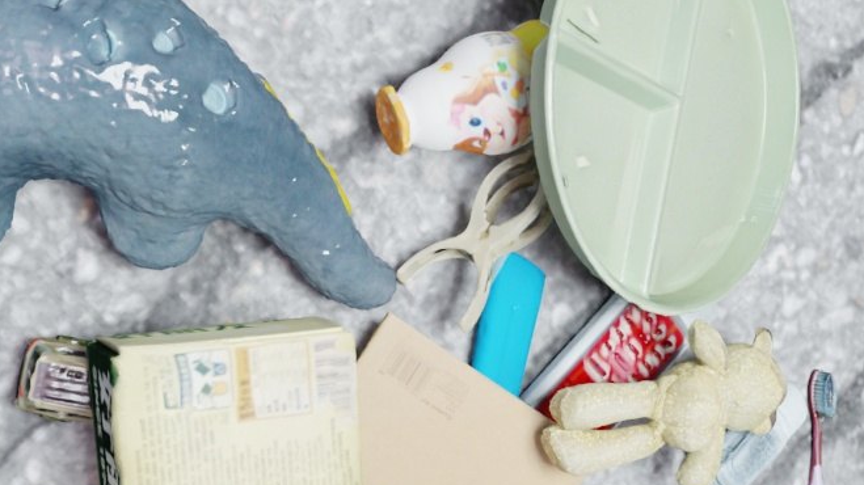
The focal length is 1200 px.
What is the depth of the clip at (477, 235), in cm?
64.7
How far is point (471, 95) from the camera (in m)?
0.600
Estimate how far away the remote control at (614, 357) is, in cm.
70.3
